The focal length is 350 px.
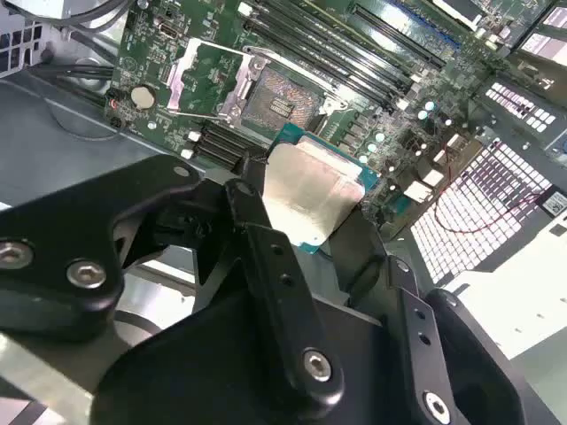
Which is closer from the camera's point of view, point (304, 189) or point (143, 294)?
point (304, 189)

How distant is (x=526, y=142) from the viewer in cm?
25.9

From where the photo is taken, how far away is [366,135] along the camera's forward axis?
332 millimetres

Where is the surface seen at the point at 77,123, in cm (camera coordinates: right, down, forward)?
(-18.0, -7.7, 30.8)

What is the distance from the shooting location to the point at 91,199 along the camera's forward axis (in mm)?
75

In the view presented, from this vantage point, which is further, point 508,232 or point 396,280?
point 508,232

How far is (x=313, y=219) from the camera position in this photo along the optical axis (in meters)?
0.149

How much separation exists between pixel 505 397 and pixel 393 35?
0.271 m

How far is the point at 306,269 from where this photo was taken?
32.0 centimetres

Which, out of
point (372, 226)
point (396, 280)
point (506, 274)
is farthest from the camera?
point (506, 274)

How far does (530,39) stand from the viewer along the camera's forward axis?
27.8cm

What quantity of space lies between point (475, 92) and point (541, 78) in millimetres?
70

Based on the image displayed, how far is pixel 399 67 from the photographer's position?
29.2cm

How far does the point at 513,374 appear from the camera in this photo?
0.288 feet

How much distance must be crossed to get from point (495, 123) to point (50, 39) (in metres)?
0.393

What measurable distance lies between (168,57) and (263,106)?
0.293 feet

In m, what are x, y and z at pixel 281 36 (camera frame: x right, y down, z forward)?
(0.000, -0.141, 0.282)

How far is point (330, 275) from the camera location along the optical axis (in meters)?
0.328

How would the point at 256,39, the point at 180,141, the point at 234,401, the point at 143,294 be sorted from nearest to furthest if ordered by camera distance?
1. the point at 234,401
2. the point at 256,39
3. the point at 180,141
4. the point at 143,294

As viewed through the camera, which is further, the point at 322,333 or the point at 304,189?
the point at 304,189

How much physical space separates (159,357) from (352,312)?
51 millimetres

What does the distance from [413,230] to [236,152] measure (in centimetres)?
18.8

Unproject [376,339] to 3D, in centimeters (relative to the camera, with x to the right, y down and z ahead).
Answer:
(2.3, 3.2, 8.6)
